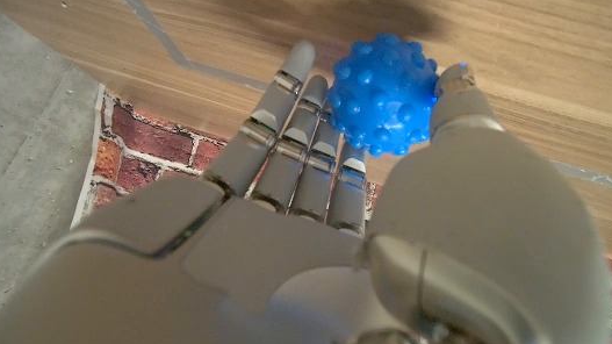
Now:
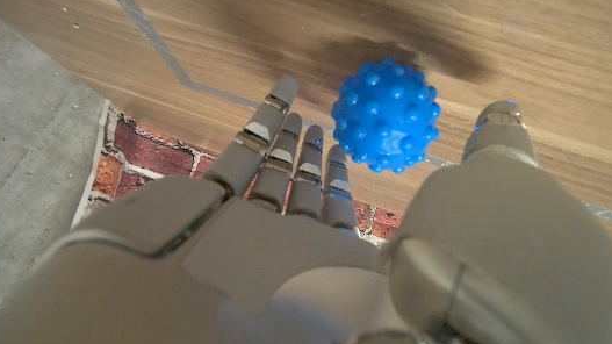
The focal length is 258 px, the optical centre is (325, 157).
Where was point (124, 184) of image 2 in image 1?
[125, 168]
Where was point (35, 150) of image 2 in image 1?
[33, 136]
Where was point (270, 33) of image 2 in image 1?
[262, 2]
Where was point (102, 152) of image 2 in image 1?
[101, 138]
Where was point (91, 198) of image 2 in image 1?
[93, 183]
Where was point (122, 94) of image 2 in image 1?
[116, 78]
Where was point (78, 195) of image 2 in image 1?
[80, 181]
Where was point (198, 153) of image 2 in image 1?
[196, 137]
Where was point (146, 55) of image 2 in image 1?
[138, 33]
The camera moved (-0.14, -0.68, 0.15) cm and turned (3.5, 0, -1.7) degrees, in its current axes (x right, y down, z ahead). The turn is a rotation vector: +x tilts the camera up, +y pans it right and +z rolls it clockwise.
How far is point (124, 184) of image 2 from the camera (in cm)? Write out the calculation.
Same point in image 1: (125, 168)
Lens distortion: small
Corrected for the turn = (125, 168) rotated by (-3.5, 0, 1.7) degrees = (124, 178)
Disparity in y = 178 − 184 = -6 px, too small to triangulate
Depth ≈ 48.5 cm
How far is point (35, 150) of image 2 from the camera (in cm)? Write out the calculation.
Same point in image 1: (33, 136)
Lens distortion: small
Corrected for the turn = (33, 136) rotated by (-3.5, 0, 1.7) degrees = (35, 143)
Disparity in y = 143 − 150 = -7 px, too small to triangulate
Depth ≈ 35.6 cm
